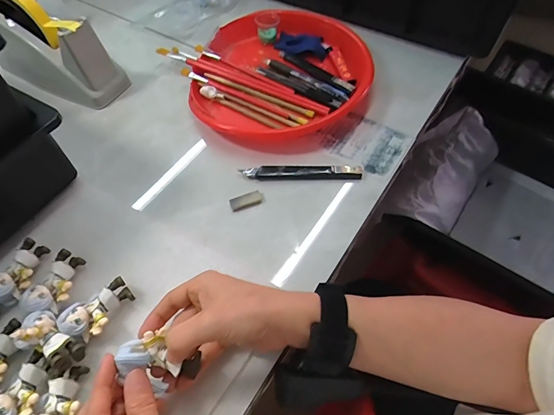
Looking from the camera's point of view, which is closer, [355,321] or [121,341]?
[355,321]

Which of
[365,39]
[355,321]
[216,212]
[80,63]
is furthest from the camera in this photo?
[365,39]

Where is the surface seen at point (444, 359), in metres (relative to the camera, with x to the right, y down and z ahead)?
(0.126, 0.114, 0.270)

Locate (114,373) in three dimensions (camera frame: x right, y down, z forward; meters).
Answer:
(-0.120, 0.122, 0.263)

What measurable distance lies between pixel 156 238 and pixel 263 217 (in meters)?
0.115

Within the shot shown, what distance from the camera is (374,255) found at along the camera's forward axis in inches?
26.47

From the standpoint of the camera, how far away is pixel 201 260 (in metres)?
0.362

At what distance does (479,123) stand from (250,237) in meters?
0.531

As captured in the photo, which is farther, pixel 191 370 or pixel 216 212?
pixel 216 212

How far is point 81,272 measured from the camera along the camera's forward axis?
36.0 centimetres

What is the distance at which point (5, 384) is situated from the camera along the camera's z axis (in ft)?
0.976

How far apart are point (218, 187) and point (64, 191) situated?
0.183 meters

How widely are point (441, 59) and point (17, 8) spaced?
559 millimetres

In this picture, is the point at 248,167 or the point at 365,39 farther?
the point at 365,39

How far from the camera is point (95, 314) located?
0.313 m

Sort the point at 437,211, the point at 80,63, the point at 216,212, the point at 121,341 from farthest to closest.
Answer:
1. the point at 437,211
2. the point at 80,63
3. the point at 216,212
4. the point at 121,341

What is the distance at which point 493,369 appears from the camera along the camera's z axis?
26.4 cm

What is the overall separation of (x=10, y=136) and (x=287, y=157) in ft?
0.911

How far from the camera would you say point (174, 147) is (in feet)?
1.483

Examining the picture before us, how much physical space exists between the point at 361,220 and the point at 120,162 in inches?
11.83

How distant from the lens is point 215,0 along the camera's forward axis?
0.608 meters

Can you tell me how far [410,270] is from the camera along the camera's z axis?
64.2 centimetres

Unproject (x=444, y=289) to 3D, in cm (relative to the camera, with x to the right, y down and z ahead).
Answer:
(28.9, 14.1, 62.0)
